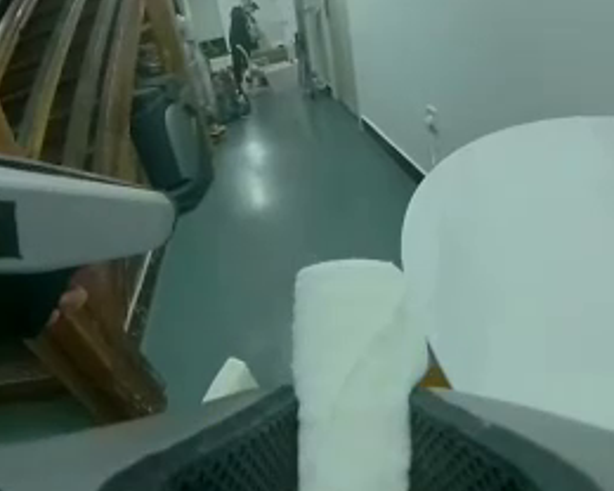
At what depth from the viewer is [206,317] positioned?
132.2 cm

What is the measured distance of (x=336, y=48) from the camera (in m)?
2.760

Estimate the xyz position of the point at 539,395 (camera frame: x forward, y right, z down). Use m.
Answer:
(0.139, 0.106, 0.072)

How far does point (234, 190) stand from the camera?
6.952ft

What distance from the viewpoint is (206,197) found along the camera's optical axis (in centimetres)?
210.7

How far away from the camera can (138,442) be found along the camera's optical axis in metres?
0.072

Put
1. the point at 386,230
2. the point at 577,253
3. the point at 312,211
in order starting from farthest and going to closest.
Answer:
the point at 312,211 > the point at 386,230 > the point at 577,253

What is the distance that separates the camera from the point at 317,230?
64.35 inches

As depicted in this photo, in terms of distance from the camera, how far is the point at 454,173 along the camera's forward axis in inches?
12.35

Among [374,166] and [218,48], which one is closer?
[374,166]

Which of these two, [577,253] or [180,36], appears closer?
[577,253]

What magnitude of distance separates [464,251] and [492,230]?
34 mm

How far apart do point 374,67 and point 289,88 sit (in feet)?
6.869

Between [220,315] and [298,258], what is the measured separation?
39.4cm

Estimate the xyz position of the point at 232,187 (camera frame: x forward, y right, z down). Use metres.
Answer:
(2.157, -0.457, -0.349)

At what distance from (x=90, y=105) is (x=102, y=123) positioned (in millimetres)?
241

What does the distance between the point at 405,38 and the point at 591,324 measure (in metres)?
1.631

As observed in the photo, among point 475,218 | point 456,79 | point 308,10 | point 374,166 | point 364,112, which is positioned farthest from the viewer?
point 308,10

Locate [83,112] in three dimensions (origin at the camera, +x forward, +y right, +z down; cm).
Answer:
(102.4, -72.4, -41.1)

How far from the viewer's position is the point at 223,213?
191.7 centimetres

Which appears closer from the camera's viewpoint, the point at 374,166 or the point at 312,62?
the point at 374,166

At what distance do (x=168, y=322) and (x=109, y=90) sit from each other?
38.98 inches

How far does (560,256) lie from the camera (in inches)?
7.96
